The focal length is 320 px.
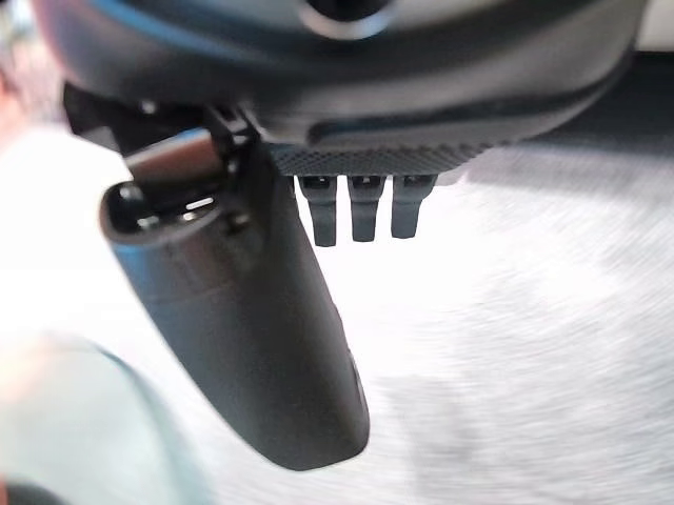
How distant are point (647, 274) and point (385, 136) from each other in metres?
0.551

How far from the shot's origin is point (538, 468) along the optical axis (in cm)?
35.2

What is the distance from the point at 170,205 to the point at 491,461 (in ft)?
1.457

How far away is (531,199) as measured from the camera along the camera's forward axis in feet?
1.854

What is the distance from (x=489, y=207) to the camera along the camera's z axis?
1.923 ft

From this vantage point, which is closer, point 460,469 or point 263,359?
point 263,359

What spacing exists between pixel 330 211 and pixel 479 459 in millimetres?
389

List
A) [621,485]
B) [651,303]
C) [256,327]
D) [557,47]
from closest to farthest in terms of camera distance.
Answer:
[557,47]
[256,327]
[621,485]
[651,303]

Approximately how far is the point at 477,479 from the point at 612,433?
15.4cm

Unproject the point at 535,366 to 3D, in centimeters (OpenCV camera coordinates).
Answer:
(25.4, 13.0, 40.8)

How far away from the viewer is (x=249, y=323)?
0.214ft

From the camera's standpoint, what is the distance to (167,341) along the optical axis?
0.218ft

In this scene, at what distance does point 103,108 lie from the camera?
0.169ft

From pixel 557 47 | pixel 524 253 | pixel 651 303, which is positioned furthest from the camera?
pixel 524 253

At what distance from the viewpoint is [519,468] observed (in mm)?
358

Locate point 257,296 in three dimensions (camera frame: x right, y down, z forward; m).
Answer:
(-0.016, 0.006, 0.063)

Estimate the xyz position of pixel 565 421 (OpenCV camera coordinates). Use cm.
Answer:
(26.3, 18.0, 36.7)

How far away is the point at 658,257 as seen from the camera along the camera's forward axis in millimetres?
434

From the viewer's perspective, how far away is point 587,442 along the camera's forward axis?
0.350 meters

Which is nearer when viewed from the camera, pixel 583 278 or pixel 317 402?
pixel 317 402

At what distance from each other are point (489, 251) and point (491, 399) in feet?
0.773

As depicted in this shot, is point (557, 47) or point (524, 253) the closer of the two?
point (557, 47)

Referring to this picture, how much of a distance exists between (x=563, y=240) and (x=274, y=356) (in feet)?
1.856
